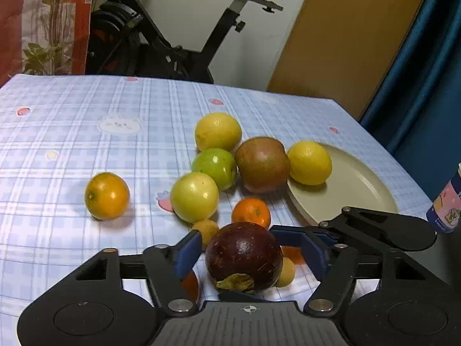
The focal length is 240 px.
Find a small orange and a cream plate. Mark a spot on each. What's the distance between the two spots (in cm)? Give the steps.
Small orange: pixel (250, 209), depth ≈ 21.6 cm
Cream plate: pixel (353, 185), depth ≈ 34.9 cm
Difference across the image ≈ 16.0 cm
Depth difference = 34.9 - 21.6 = 13.3 cm
Distance = sqrt(difference across the image^2 + depth difference^2) = sqrt(16.0^2 + 13.3^2) = 20.8 cm
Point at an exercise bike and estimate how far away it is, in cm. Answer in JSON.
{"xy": [115, 51], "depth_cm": 88.5}
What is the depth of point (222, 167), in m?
0.237
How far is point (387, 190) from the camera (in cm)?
33.7
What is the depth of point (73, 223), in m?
0.171
